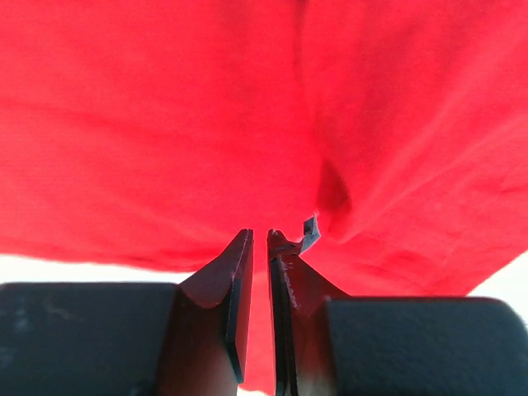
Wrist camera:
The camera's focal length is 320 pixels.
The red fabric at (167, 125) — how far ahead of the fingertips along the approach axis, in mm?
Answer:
61 mm.
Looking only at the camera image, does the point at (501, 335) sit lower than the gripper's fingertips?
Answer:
Yes.
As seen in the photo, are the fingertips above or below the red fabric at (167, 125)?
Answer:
Below.
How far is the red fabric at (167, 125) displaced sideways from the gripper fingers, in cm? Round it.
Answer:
Left: 5 cm.
